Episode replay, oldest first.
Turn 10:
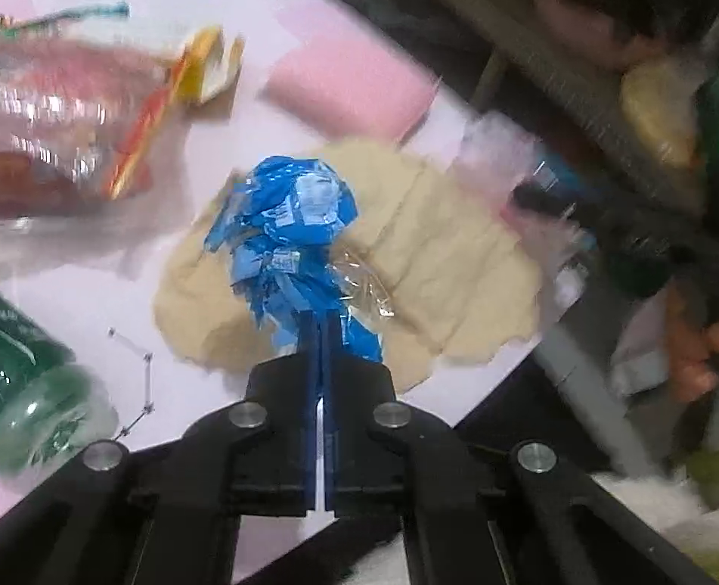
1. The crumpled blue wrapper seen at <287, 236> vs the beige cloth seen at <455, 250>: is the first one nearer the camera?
Yes.
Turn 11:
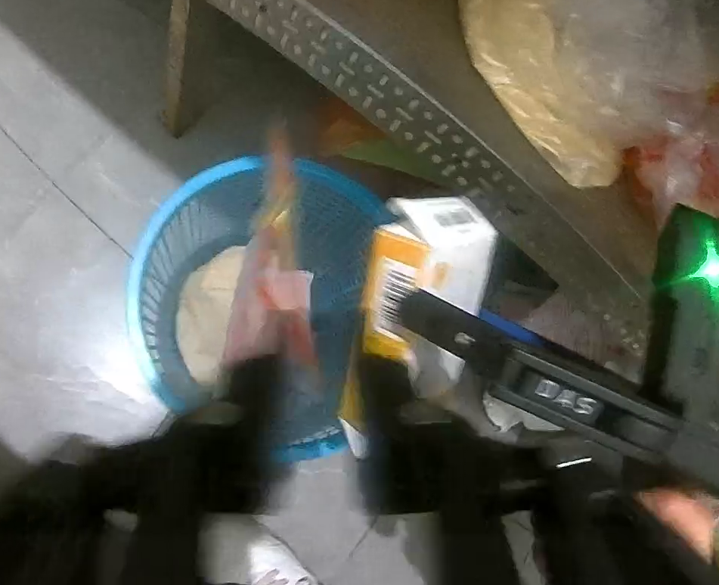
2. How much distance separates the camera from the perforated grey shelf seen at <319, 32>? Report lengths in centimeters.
27.1 centimetres.
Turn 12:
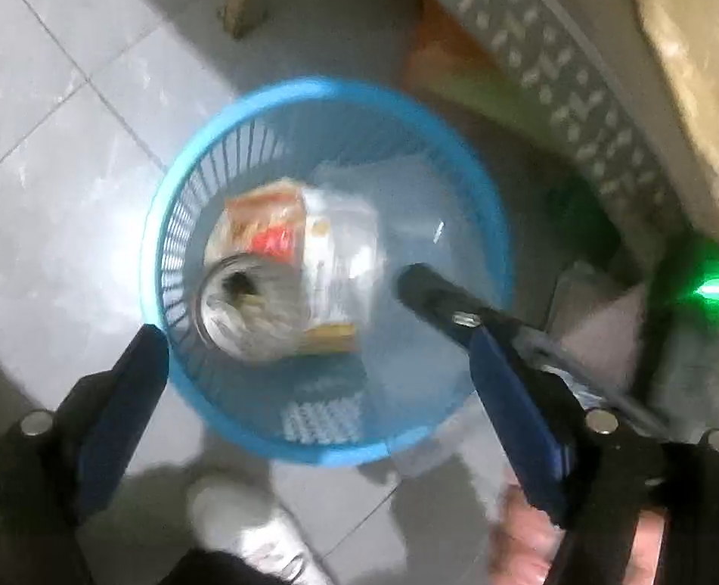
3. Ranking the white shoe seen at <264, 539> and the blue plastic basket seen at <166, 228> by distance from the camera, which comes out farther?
The white shoe.
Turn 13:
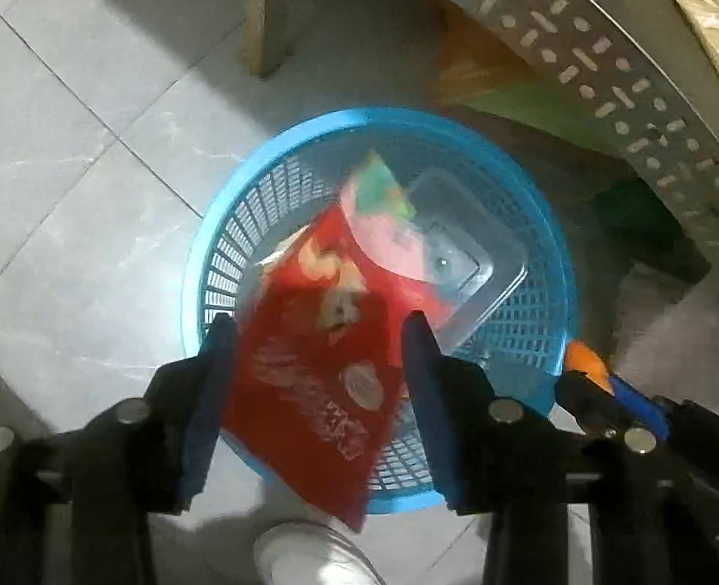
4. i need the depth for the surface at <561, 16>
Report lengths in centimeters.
16.1 centimetres.
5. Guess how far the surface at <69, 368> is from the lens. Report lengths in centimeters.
41.7 centimetres.
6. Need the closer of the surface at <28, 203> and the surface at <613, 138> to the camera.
The surface at <613, 138>.
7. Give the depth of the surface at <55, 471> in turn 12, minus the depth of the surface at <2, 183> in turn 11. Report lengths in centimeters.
-38.9 centimetres.
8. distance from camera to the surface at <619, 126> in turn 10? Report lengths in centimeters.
59.8 centimetres.
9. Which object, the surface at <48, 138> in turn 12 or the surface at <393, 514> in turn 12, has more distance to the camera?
The surface at <393, 514> in turn 12.
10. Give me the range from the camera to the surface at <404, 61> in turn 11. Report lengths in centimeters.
26.9 centimetres.
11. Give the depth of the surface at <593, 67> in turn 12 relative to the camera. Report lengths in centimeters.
17.6 centimetres.
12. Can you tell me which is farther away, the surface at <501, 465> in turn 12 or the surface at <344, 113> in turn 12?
The surface at <501, 465> in turn 12.
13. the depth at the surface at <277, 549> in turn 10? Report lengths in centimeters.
19.9 centimetres.
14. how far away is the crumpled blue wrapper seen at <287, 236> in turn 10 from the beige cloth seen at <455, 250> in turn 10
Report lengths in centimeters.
15.8 centimetres.
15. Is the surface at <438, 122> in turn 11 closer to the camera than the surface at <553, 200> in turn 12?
Yes.
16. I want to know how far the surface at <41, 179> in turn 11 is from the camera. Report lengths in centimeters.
47.9 centimetres.
